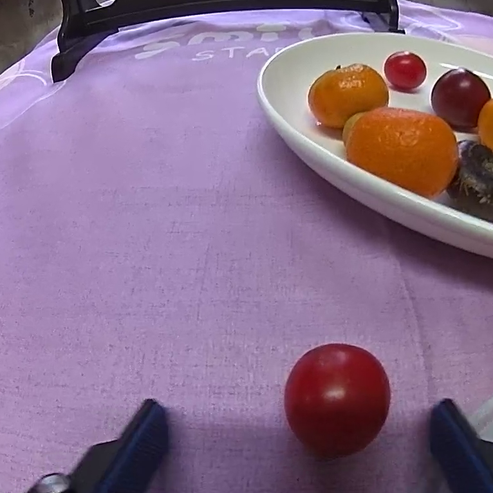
A robot must reject the incorrect claim about distance to the camera. Which does it reject: the red cherry tomato at pixel [405, 69] is nearer or the dark red tomato at pixel [336, 389] is nearer?

The red cherry tomato is nearer.

Would the dark red tomato at pixel [336, 389] need a longer hook than the red cherry tomato at pixel [405, 69] to pull it in to the camera?

No.

